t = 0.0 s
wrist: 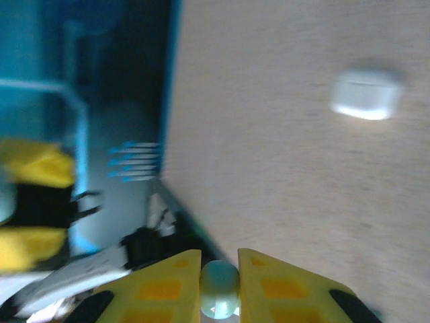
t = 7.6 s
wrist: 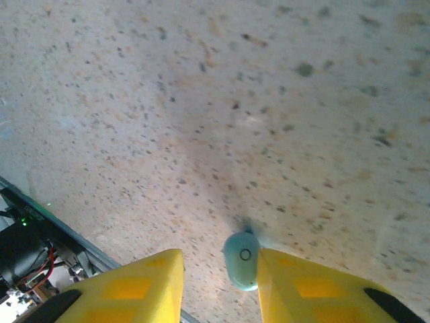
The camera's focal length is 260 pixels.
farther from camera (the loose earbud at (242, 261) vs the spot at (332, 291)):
The loose earbud at (242, 261)
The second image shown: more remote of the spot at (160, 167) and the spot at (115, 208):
The spot at (115, 208)
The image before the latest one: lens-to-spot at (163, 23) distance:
691 millimetres
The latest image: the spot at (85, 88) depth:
123 millimetres
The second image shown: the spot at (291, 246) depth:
96 millimetres
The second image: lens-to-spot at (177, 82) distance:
88 millimetres
